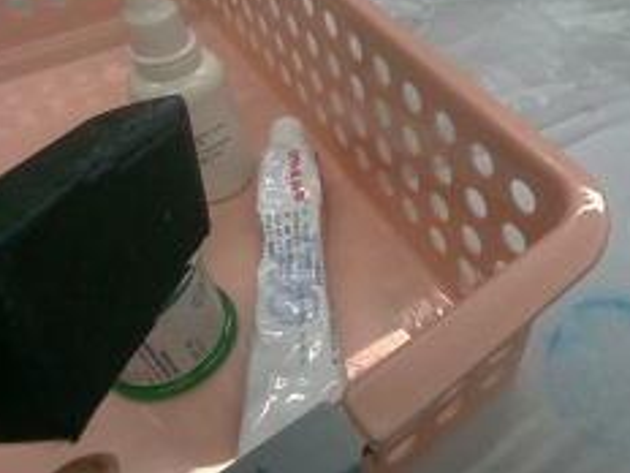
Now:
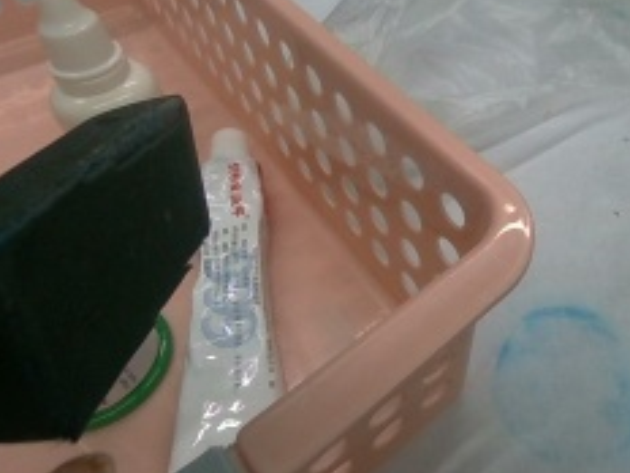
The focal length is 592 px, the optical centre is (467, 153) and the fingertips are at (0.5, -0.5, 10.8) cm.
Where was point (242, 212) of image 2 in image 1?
[302, 197]
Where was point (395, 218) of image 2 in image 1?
[457, 205]
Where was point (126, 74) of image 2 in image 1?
[199, 61]
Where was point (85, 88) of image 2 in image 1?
[161, 73]
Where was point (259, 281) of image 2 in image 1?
[321, 263]
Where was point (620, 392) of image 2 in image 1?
out of view
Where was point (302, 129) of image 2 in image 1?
[364, 118]
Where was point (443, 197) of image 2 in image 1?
[514, 183]
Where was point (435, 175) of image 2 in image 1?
[507, 162]
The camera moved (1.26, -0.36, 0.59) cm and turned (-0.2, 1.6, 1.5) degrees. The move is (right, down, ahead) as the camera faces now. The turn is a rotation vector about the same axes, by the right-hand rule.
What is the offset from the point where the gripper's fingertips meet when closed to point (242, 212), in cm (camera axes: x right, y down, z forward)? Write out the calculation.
In image 1: (302, 197)
Lens distortion: small
Without the rotation = (302, 197) rotated by (0.2, -1.6, -1.5) degrees = (285, 200)
Disparity in x = 285 - 242 = 43 px
Pixels from centre = 285 - 467 = -182 px
Depth = (focal length * move right - pixels from centre * move ahead) / disparity = (592 * 1.26 - (-182) * 0.59) / 43 = (745.92 - (-107.38)) / 43 = 853.3 / 43 = 19.8 cm
Right of the camera = (x - centre x) * depth / focal length = (242 - 467) * 19.8 / 592 = -7.5 cm
Down from the camera = (y - centre y) * depth / focal length = (212 - 153) * 19.8 / 592 = 2.0 cm
From the fingertips = (right, down, depth) - fingertips = (-7.5, 2.0, 19.8) - (0.5, -0.5, 10.8) = (-8.0, 2.5, 9.0) cm
Is that point where the fingertips would close? no
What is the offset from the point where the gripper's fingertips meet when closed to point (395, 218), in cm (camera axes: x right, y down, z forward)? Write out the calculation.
In image 1: (457, 205)
Lens distortion: small
Without the rotation = (457, 205) rotated by (0.2, -1.6, -1.5) degrees = (442, 203)
Disparity in x = 442 - 395 = 47 px
Pixels from centre = 442 - 467 = -25 px
Depth = (focal length * move right - pixels from centre * move ahead) / disparity = (592 * 1.26 - (-25) * 0.59) / 47 = (745.92 - (-14.75)) / 47 = 760.67 / 47 = 16.2 cm
Right of the camera = (x - centre x) * depth / focal length = (395 - 467) * 16.2 / 592 = -2.0 cm
Down from the camera = (y - centre y) * depth / focal length = (218 - 153) * 16.2 / 592 = 1.8 cm
From the fingertips = (right, down, depth) - fingertips = (-2.0, 1.8, 16.2) - (0.5, -0.5, 10.8) = (-2.5, 2.3, 5.4) cm
Is that point where the fingertips would close? no
